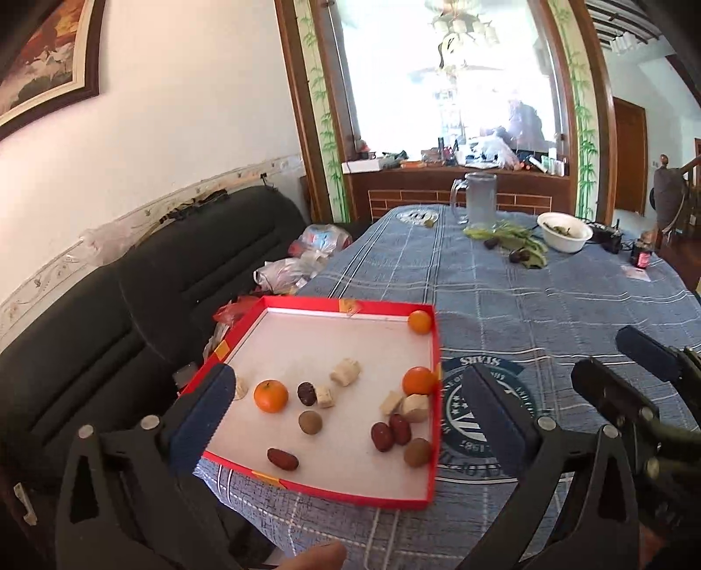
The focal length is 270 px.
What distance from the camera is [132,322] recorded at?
66.5 centimetres

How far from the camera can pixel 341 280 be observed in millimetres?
486

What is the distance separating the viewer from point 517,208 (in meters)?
1.046

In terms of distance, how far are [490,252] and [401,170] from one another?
2.845 ft

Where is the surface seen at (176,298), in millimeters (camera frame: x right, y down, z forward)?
(-602, 34, 812)

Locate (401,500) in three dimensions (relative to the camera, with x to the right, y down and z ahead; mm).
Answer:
(37, 145, 141)

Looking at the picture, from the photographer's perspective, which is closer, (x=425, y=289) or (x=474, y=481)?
(x=474, y=481)

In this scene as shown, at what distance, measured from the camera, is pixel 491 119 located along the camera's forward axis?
3.374 feet

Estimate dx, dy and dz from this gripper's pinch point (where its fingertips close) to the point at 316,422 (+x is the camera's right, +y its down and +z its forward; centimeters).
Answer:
(-2.9, 8.8, 9.6)

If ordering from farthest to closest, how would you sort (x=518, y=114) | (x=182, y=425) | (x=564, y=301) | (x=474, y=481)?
1. (x=518, y=114)
2. (x=564, y=301)
3. (x=474, y=481)
4. (x=182, y=425)

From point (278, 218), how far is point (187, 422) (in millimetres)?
1317

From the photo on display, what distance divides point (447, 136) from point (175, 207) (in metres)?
1.385

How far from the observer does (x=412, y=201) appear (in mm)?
1281

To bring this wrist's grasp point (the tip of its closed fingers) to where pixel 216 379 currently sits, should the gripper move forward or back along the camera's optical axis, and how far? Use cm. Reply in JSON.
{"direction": "back", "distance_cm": 4.4}

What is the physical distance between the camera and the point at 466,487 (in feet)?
0.532

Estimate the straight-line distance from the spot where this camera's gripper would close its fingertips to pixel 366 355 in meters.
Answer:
0.194

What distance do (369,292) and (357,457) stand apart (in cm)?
28.9

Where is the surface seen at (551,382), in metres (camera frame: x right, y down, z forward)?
(0.231, 0.106, 0.226)

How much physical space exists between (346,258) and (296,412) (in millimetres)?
362

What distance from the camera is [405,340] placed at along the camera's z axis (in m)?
0.332

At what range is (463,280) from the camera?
1.422ft

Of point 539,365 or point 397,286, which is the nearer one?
point 539,365

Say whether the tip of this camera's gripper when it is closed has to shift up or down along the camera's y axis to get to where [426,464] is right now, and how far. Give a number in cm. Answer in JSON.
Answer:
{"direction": "down", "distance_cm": 11.2}

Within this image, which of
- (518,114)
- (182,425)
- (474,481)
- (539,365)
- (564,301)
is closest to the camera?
(182,425)

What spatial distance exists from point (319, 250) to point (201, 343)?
1.983 feet

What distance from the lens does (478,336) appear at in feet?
1.053

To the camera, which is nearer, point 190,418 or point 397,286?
point 190,418
